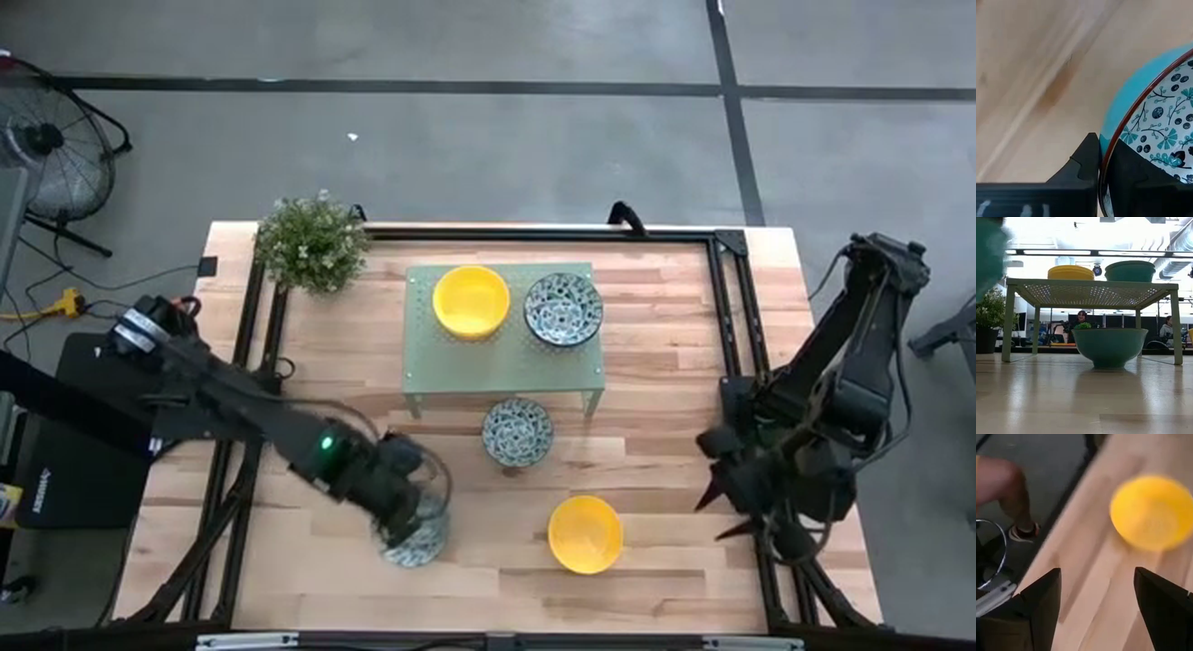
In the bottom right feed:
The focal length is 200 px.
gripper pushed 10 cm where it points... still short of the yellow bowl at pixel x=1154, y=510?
Yes.
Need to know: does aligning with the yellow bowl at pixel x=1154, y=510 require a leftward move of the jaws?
No.
